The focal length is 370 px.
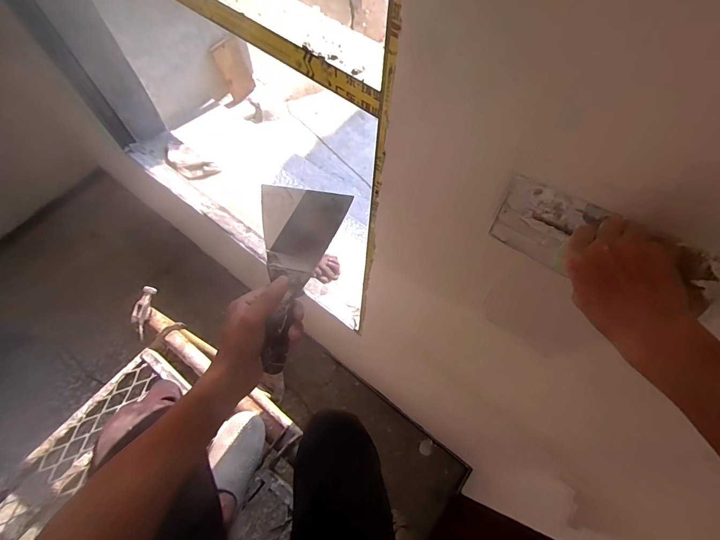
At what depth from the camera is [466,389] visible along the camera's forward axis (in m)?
1.896

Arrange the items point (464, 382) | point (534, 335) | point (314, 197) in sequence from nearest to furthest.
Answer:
point (314, 197)
point (534, 335)
point (464, 382)

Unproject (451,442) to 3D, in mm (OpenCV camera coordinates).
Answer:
(491, 928, 2007)

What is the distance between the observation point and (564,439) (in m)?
1.410

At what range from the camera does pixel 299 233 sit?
18.32 inches

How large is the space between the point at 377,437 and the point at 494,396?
1094mm

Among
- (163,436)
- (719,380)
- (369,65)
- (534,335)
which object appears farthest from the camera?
(534,335)

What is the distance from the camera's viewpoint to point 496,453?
5.703ft

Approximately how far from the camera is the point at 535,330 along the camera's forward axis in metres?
1.554

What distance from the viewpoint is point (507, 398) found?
5.558ft

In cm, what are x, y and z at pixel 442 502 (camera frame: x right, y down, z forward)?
(53.4, 150.1, 240.9)

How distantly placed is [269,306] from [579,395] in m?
1.399

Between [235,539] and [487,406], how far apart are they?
133.7 centimetres

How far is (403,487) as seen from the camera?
97.59 inches

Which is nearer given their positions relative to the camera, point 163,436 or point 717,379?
point 717,379

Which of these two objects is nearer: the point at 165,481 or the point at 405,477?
the point at 165,481

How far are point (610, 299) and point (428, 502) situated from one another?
8.439 feet

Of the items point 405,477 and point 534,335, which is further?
point 405,477

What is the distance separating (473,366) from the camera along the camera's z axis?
183.6 centimetres

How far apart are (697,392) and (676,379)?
1.5 cm

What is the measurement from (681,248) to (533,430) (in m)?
1.430

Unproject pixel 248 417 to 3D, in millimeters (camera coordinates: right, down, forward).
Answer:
(-254, 338, 855)

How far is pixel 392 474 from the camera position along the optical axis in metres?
2.502
